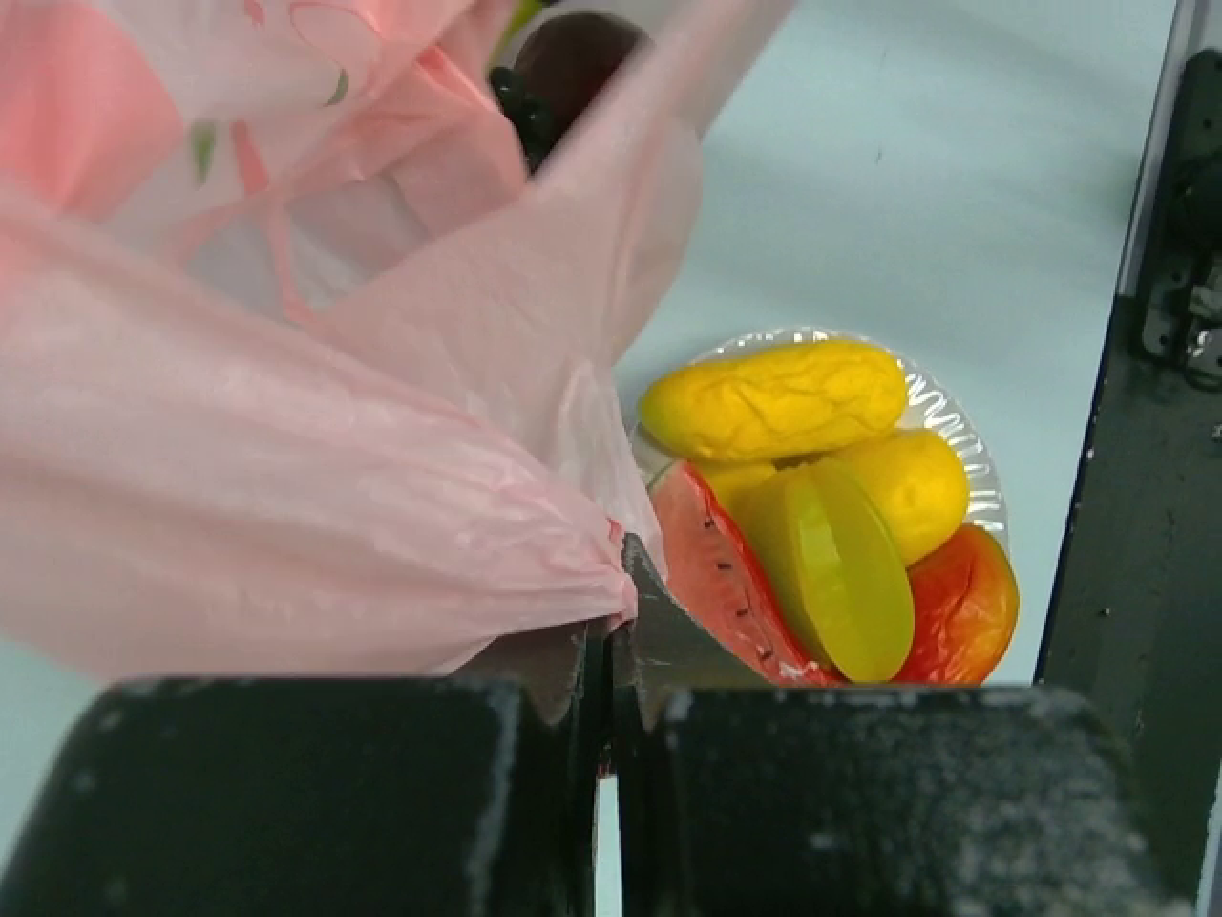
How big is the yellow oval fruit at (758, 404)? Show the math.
Physical span ≈ 12.2 cm
Edges: (641, 423), (903, 383)
Apparent span = √((903 − 641)² + (423 − 383)²) = 265 px
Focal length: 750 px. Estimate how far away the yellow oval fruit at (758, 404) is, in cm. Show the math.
Distance from the camera = focal length × physical span / apparent span = 750 × 12.2 / 265 = 34.5 cm
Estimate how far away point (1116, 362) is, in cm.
43.7
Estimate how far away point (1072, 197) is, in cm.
44.3
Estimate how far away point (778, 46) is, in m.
0.42
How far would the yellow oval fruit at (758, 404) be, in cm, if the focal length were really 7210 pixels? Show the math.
Distance from the camera = focal length × physical span / apparent span = 7210 × 12.2 / 265 = 331.9 cm
